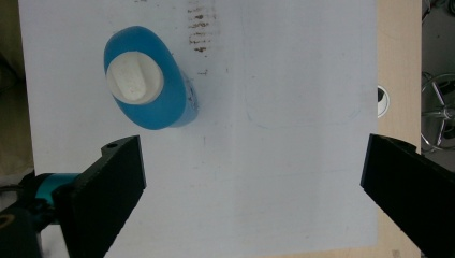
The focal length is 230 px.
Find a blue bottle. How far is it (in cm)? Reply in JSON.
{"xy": [150, 88], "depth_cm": 14.1}
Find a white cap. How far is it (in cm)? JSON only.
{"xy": [134, 77], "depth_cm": 13.5}
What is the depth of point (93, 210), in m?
0.064
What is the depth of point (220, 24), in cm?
33.0
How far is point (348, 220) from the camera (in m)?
0.350
